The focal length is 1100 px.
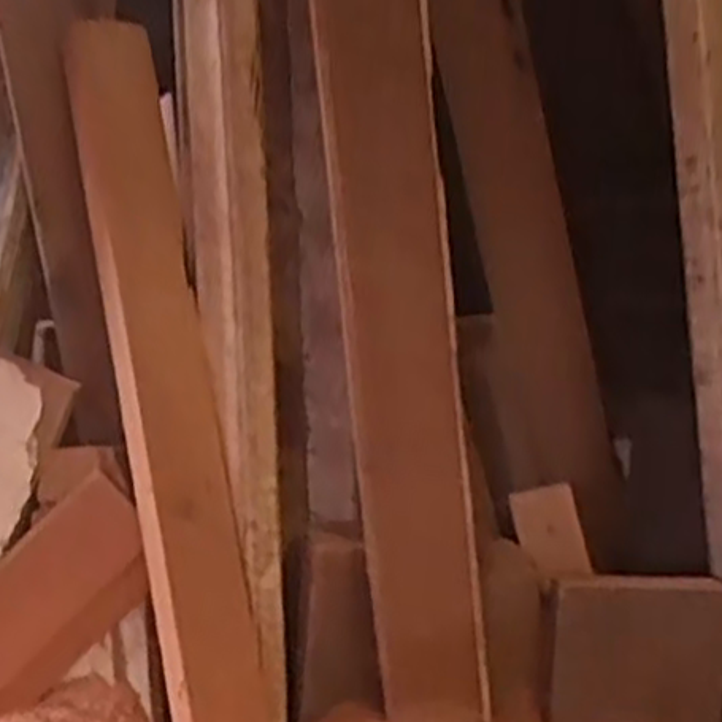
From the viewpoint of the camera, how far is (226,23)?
43.50 inches

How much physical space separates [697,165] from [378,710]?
0.709 metres

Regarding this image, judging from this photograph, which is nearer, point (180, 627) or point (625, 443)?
point (180, 627)

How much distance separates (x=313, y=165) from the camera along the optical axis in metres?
1.165

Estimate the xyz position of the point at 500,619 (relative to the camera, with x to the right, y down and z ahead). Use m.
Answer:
(0.157, 0.291, 1.244)

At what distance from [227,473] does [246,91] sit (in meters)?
0.404

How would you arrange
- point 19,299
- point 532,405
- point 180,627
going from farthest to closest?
1. point 532,405
2. point 19,299
3. point 180,627

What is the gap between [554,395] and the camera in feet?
5.070

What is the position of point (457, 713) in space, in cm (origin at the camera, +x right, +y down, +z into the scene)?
(10.8, 39.2, 123.5)

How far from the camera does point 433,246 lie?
116.6cm

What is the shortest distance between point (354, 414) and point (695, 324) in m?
0.427

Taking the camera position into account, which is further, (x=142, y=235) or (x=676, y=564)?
(x=676, y=564)

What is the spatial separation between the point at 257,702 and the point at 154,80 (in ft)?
2.272

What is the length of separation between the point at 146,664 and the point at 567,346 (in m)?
0.707

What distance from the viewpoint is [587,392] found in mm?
1572

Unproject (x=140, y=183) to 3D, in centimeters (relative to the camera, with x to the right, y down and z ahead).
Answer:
(-23.3, -18.8, 116.6)

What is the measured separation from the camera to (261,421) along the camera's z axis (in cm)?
121.0

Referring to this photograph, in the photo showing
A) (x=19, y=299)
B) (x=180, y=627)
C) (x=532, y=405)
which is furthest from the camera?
(x=532, y=405)

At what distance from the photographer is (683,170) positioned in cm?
125.3

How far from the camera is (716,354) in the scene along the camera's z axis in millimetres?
1296

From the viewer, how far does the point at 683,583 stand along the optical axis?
1259mm

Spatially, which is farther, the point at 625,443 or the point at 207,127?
the point at 625,443

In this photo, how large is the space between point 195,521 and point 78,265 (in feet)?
1.059
